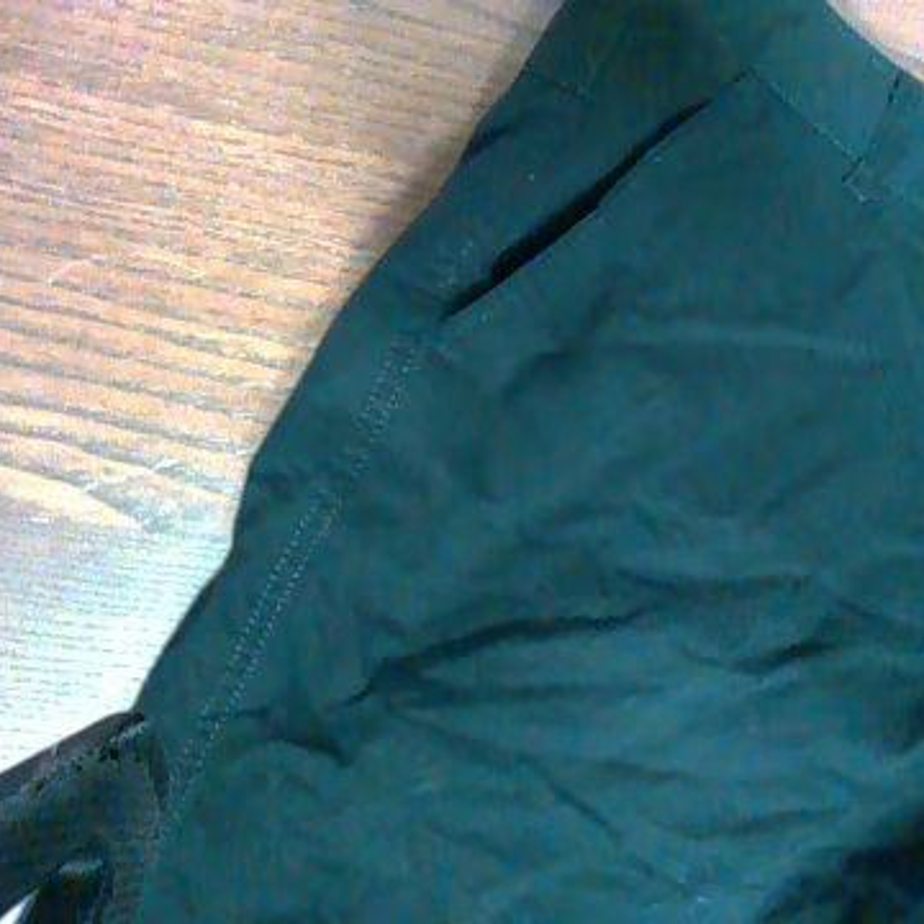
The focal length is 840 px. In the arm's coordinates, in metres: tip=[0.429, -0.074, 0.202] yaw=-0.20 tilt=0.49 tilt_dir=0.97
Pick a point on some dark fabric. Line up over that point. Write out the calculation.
Dark fabric: at (699, 514)
Going straight down, the gripper lands at: (439, 550)
Offset right in the picture ≈ 0.098 m
Offset up in the picture ≈ 0.014 m
Picture right, in the arm's axes = (cos(yaw), sin(yaw)) = (cos(-0.20), sin(-0.20)) = (0.980, -0.199)
Picture up, in the arm's axes = (-sin(yaw), cos(yaw)) = (0.199, 0.980)
Move = offset right × picture right + offset up × picture up = 0.098 × (0.980, -0.199) + 0.014 × (0.199, 0.980) = (0.099, -0.006) m
Goal = tip + move = (0.429, -0.074) + (0.099, -0.006) = (0.528, -0.080) m
Distance to move = √(0.099² + (-0.006)²) = 0.099 m
Lined up to begin with (within 0.02 m)? 0.099 ≥ 0.02, so no
